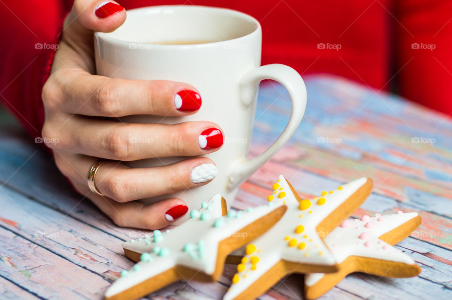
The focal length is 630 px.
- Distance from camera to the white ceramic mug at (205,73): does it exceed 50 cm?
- no
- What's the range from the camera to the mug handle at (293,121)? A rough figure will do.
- Close to 31 cm.
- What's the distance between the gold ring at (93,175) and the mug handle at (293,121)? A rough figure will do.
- Just about 11 cm.
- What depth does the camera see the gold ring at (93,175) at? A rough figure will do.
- Roughly 34 cm from the viewpoint.
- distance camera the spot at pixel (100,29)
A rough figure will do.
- Roughly 32 cm from the viewpoint.
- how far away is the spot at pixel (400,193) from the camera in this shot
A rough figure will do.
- Its depth is about 36 cm.
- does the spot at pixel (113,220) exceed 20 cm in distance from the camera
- yes
